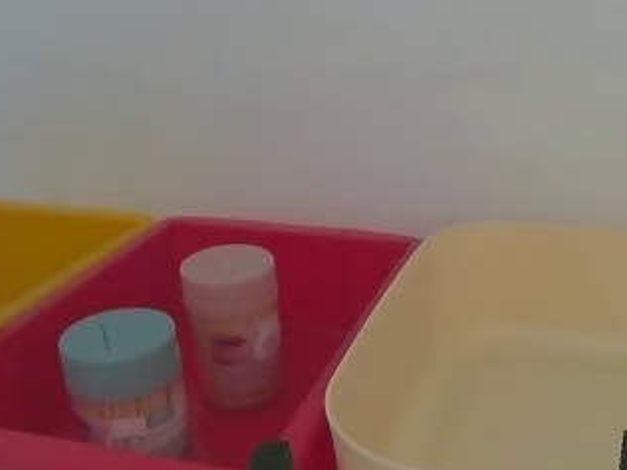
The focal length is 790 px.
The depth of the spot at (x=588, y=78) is 469 millimeters.
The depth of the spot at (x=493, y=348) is 482 millimeters.
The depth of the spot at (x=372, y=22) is 505 millimeters.
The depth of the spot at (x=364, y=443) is 356 millimeters.
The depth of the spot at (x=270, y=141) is 558 millimeters.
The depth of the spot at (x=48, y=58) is 596 millimeters.
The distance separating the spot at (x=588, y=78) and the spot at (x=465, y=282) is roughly 147 millimeters.
